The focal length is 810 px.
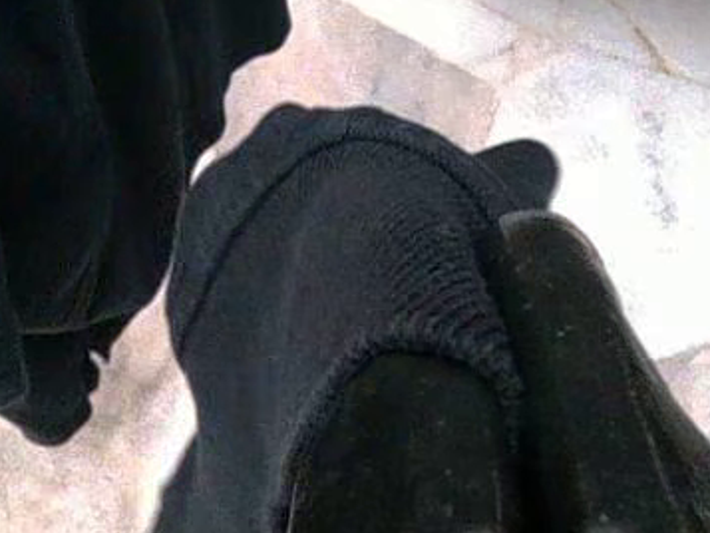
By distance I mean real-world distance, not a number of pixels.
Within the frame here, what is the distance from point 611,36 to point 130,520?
0.663m

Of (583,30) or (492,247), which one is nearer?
(492,247)

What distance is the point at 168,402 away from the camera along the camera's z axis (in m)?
0.688

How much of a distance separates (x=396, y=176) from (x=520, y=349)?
0.137 ft

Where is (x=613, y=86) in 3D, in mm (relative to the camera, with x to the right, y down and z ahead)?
(261, -182, 829)

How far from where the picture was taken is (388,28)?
839 millimetres

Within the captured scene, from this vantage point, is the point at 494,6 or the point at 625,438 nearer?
the point at 625,438

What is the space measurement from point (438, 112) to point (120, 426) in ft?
1.390

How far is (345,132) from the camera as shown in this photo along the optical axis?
0.120 metres

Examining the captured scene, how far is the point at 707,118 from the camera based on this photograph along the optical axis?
82.3 centimetres

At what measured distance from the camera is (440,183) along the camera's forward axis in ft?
0.332

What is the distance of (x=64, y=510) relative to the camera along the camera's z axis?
0.652 metres

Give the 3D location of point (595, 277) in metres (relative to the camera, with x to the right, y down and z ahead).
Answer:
(0.022, 0.001, 0.073)

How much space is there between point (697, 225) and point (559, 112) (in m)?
0.172

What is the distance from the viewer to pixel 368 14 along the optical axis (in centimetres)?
84.4

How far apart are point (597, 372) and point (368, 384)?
0.017m

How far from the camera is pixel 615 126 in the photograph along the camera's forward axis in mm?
813

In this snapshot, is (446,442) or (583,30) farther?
(583,30)

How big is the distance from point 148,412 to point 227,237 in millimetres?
589

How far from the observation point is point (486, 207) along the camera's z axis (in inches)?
4.09

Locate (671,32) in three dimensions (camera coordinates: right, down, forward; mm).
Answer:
(327, -242, 855)
